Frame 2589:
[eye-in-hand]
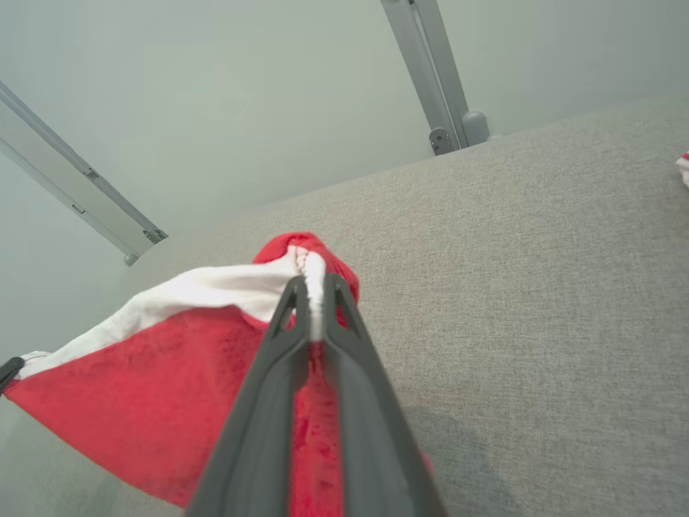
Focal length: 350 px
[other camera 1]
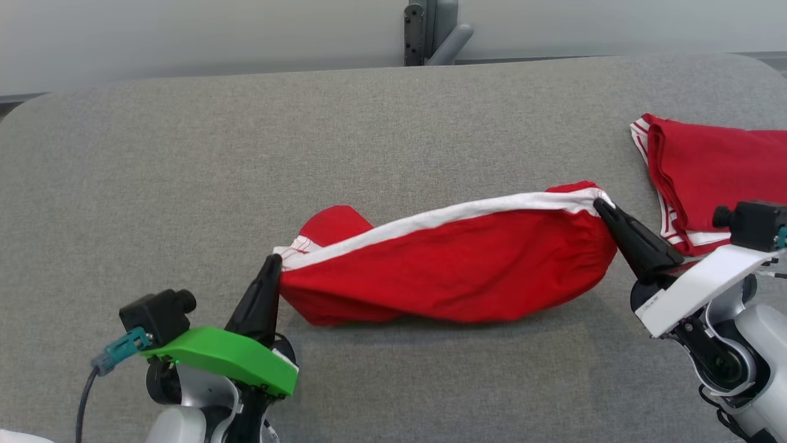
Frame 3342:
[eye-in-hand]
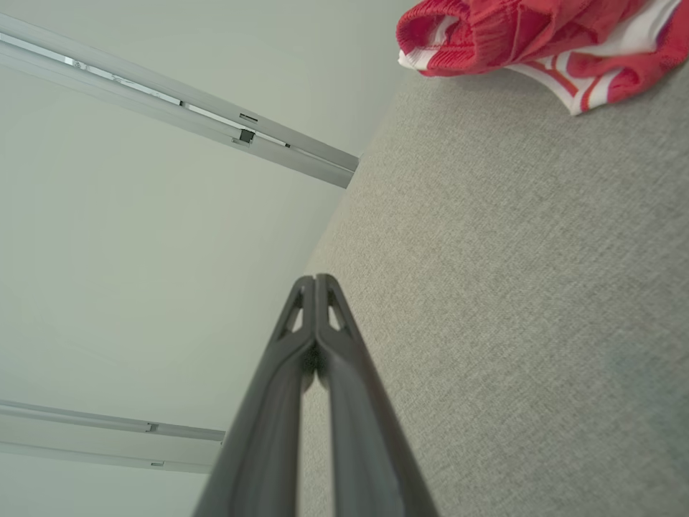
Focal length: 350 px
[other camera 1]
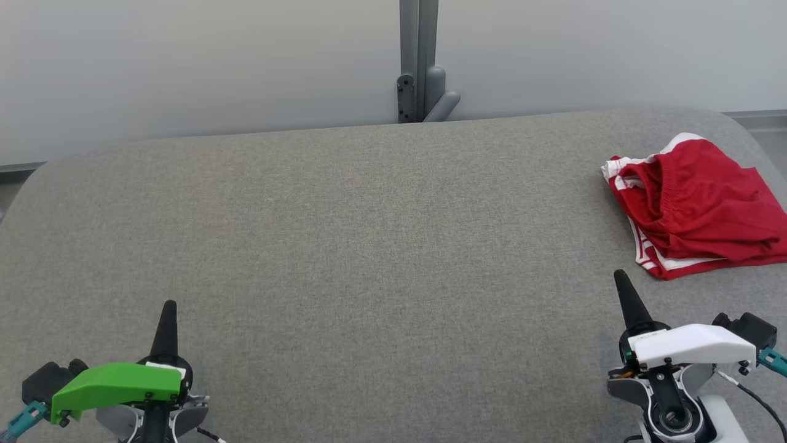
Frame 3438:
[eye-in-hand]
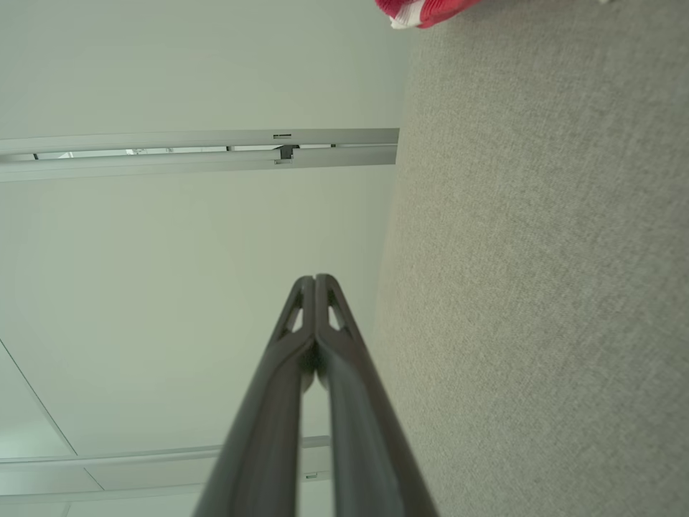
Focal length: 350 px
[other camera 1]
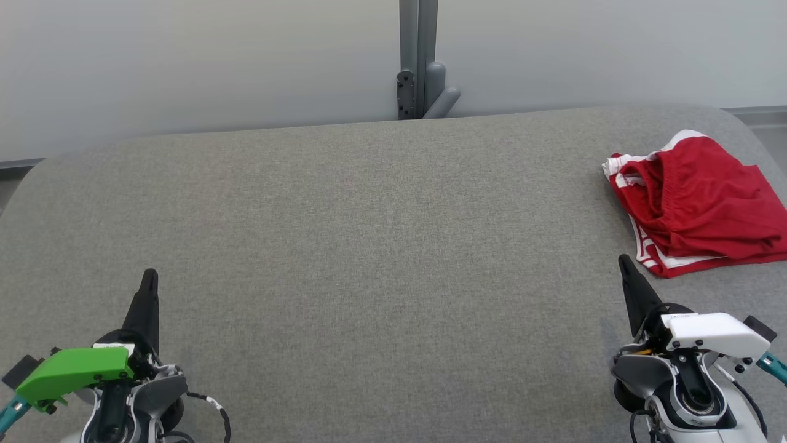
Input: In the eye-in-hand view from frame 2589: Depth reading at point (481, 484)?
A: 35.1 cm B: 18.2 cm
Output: B
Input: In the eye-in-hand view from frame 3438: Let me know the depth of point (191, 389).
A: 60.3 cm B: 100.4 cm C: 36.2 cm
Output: B
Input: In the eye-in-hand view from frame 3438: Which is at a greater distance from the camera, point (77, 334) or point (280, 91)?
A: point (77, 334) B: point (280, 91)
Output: A
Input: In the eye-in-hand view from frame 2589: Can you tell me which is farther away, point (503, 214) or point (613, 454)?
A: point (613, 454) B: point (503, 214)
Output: B
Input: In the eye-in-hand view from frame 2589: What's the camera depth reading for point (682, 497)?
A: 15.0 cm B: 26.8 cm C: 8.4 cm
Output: A
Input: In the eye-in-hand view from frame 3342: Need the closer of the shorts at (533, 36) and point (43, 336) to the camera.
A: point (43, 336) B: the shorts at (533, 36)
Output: B
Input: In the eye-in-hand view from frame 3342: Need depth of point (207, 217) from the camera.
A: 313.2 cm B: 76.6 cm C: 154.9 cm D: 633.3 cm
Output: B
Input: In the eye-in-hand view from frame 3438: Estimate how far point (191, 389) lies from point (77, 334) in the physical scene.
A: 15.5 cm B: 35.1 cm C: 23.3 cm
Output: B
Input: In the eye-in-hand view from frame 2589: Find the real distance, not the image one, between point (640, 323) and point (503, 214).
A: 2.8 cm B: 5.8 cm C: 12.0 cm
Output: C
